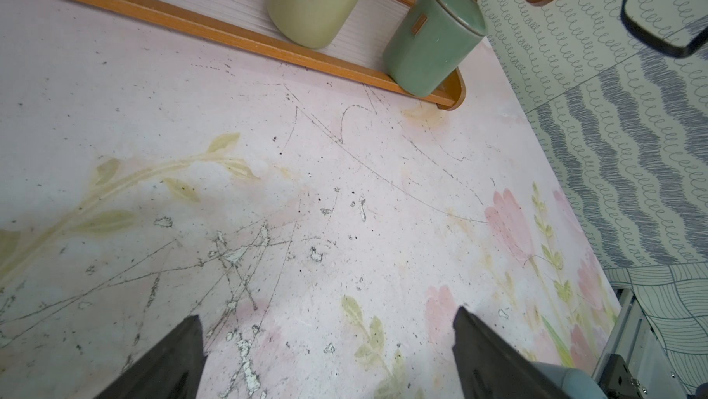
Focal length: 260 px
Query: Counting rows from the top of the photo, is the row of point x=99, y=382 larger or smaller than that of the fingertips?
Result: larger
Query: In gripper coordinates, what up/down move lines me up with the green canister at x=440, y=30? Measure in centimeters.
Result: up: 9.6
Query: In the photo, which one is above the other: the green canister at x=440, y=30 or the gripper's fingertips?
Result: the green canister at x=440, y=30
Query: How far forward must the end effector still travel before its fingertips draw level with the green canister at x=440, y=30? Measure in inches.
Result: 9.0
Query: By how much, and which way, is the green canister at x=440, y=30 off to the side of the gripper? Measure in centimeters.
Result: right: 10.8
